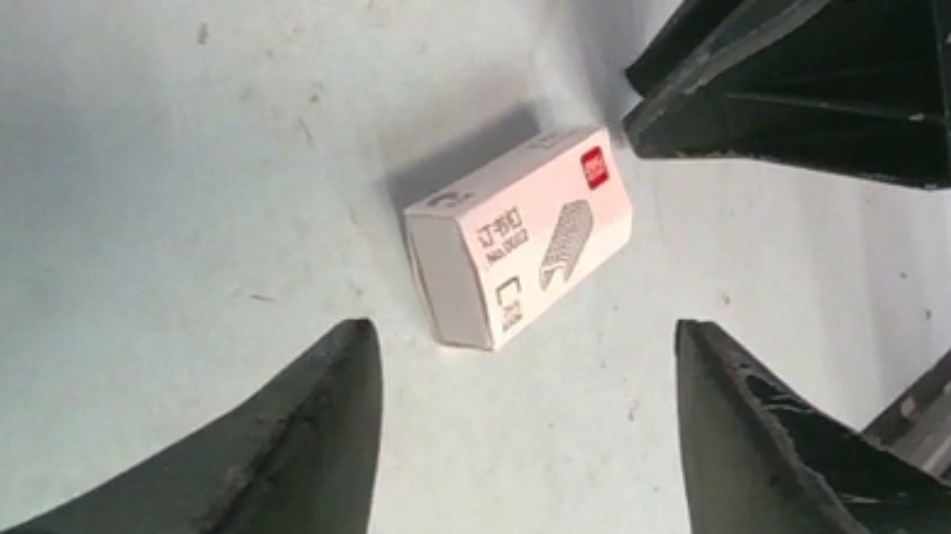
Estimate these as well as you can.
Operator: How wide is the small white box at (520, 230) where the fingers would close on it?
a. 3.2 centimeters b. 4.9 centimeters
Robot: a
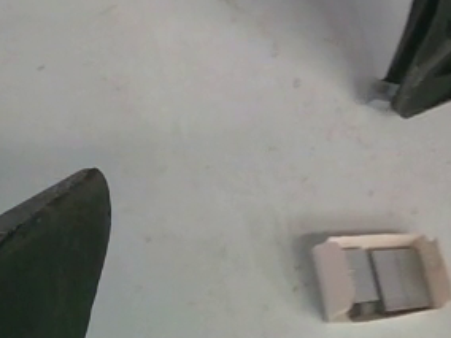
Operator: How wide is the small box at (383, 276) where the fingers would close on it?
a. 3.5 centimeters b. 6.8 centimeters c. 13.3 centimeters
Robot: a
